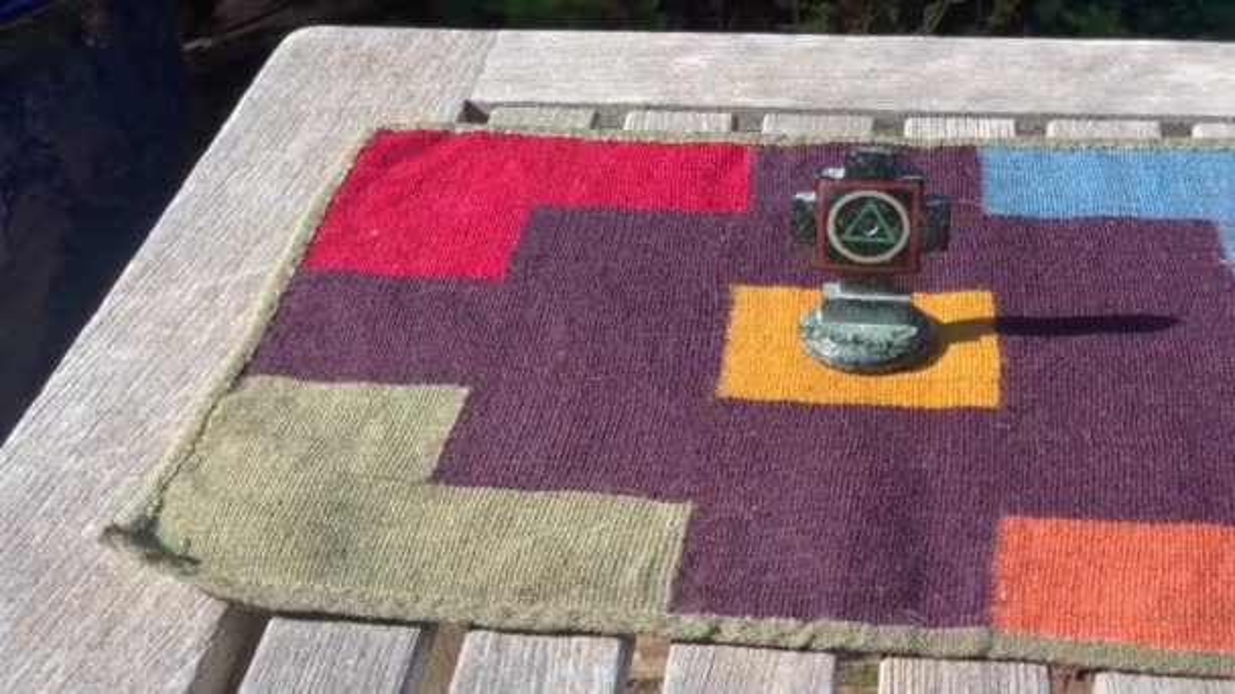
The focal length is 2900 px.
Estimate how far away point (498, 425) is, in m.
1.07
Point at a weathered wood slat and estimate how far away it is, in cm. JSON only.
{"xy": [959, 128], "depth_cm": 130.3}
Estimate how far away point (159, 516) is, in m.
1.04
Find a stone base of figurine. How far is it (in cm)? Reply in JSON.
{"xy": [866, 331], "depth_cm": 110.0}
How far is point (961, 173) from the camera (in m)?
1.24
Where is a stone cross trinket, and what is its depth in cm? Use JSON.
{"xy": [866, 260], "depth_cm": 109.5}
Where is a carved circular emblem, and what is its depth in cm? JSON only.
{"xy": [868, 226], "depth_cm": 108.5}
